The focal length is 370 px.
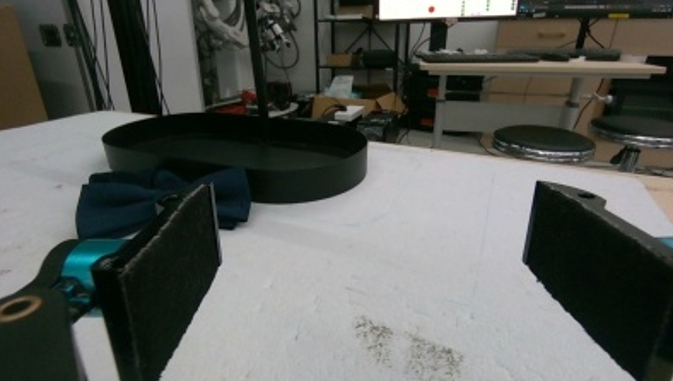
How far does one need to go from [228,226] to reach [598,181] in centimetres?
32.8

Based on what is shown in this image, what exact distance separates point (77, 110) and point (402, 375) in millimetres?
2386

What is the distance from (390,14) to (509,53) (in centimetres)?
55.4

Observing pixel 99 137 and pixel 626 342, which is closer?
pixel 626 342

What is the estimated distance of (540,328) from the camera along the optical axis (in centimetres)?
17.7

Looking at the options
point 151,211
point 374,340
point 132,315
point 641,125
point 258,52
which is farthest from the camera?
point 641,125

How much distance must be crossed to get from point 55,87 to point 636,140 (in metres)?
2.692

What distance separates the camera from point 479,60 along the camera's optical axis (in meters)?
1.429

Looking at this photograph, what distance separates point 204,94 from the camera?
2.865 meters

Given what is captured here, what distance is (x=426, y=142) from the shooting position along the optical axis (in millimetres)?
2613

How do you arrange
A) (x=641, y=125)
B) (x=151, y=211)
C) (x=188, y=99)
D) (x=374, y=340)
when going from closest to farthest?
(x=374, y=340) → (x=151, y=211) → (x=641, y=125) → (x=188, y=99)

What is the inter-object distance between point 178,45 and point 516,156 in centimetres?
213.0

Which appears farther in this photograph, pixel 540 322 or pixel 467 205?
pixel 467 205

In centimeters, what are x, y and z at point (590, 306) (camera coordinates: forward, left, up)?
(7.6, -5.2, -2.4)

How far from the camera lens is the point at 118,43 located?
131.8 centimetres

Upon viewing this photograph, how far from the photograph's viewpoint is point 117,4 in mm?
1256

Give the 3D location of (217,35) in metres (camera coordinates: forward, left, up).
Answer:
(2.684, 0.867, 1.136)

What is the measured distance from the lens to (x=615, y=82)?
1696 mm

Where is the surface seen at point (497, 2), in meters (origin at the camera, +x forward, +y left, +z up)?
(1.555, -0.681, 0.793)

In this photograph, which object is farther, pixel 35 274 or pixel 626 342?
pixel 35 274

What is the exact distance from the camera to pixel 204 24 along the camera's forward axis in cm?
259.9

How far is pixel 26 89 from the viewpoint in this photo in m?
1.630

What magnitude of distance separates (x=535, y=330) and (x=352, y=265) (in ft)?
0.327
